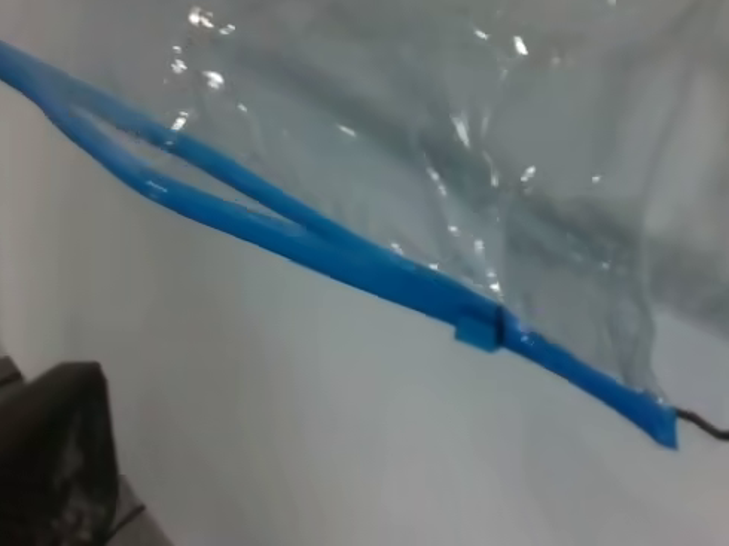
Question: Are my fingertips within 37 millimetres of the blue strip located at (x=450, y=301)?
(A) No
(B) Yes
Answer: (A)

